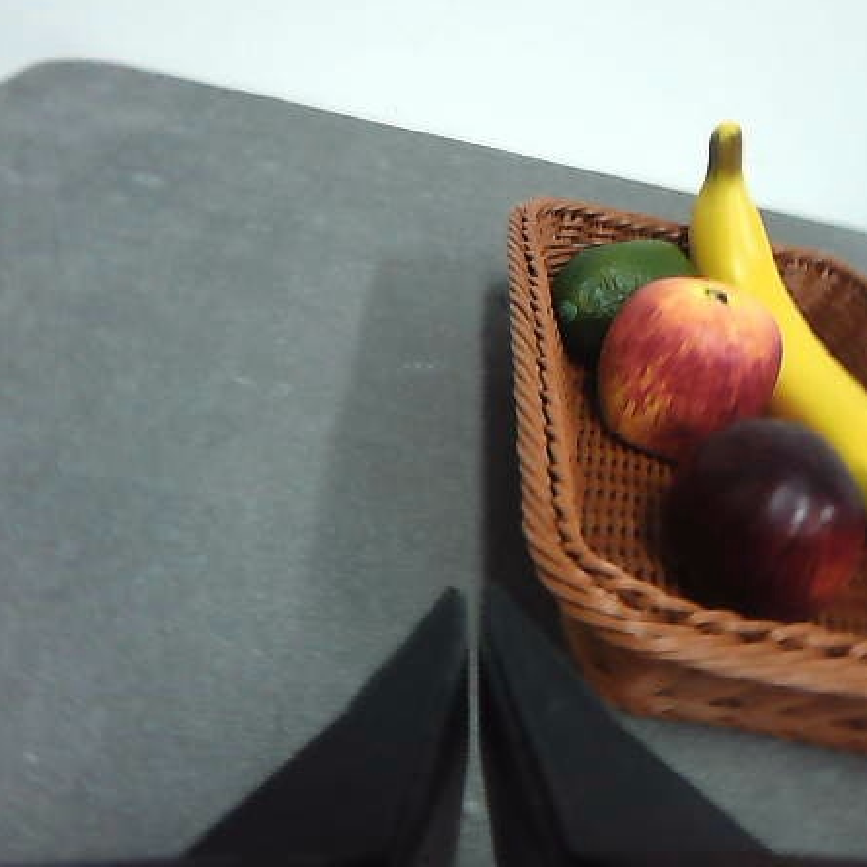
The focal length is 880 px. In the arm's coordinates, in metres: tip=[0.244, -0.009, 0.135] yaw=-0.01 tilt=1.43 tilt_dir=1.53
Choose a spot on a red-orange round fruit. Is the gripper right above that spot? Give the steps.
Red-orange round fruit: at (686, 359)
Where the gripper would land: below the image
Error right in the image ≈ 0.089 m
Error up in the image ≈ 0.203 m
Image right, in the arm's axes = (cos(yaw), sin(yaw)) = (cos(-0.01), sin(-0.01)) = (1.000, -0.010)
Image up, in the arm's axes = (-sin(yaw), cos(yaw)) = (0.010, 1.000)
Move = error right × image right + error up × image up = 0.089 × (1.000, -0.010) + 0.203 × (0.010, 1.000) = (0.091, 0.202) m
Goal = tip + move = (0.244, -0.009) + (0.091, 0.202) = (0.335, 0.193) m
Distance to move = √(0.091² + 0.202²) = 0.222 m
Lined up (within 0.02 m)? 0.222 ≥ 0.02, so no
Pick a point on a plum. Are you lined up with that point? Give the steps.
Plum: at (774, 517)
Where the gripper would land: below the image
Error right in the image ≈ 0.104 m
Error up in the image ≈ 0.124 m
Image right, in the arm's axes = (cos(yaw), sin(yaw)) = (cos(-0.01), sin(-0.01)) = (1.000, -0.010)
Image up, in the arm's axes = (-sin(yaw), cos(yaw)) = (0.010, 1.000)
Move = error right × image right + error up × image up = 0.104 × (1.000, -0.010) + 0.124 × (0.010, 1.000) = (0.105, 0.123) m
Goal = tip + move = (0.244, -0.009) + (0.105, 0.123) = (0.349, 0.114) m
Distance to move = √(0.105² + 0.123²) = 0.162 m
Lined up (within 0.02 m)? 0.162 ≥ 0.02, so no
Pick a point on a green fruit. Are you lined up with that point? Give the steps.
Green fruit: at (606, 289)
Where the gripper would land: below the image
Error right in the image ≈ 0.068 m
Error up in the image ≈ 0.271 m
Image right, in the arm's axes = (cos(yaw), sin(yaw)) = (cos(-0.01), sin(-0.01)) = (1.000, -0.010)
Image up, in the arm's axes = (-sin(yaw), cos(yaw)) = (0.010, 1.000)
Move = error right × image right + error up × image up = 0.068 × (1.000, -0.010) + 0.271 × (0.010, 1.000) = (0.071, 0.270) m
Goal = tip + move = (0.244, -0.009) + (0.071, 0.270) = (0.315, 0.261) m
Distance to move = √(0.071² + 0.270²) = 0.279 m
Lined up (within 0.02 m)? 0.279 ≥ 0.02, so no
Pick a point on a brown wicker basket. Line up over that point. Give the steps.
Brown wicker basket: at (616, 597)
Where the gripper would land: below the image
Error right in the image ≈ 0.047 m
Error up in the image ≈ 0.073 m
Image right, in the arm's axes = (cos(yaw), sin(yaw)) = (cos(-0.01), sin(-0.01)) = (1.000, -0.010)
Image up, in the arm's axes = (-sin(yaw), cos(yaw)) = (0.010, 1.000)
Move = error right × image right + error up × image up = 0.047 × (1.000, -0.010) + 0.073 × (0.010, 1.000) = (0.048, 0.073) m
Goal = tip + move = (0.244, -0.009) + (0.048, 0.073) = (0.292, 0.064) m
Distance to move = √(0.048² + 0.073²) = 0.087 m
Lined up before moving (within 0.02 m)? 0.087 ≥ 0.02, so no
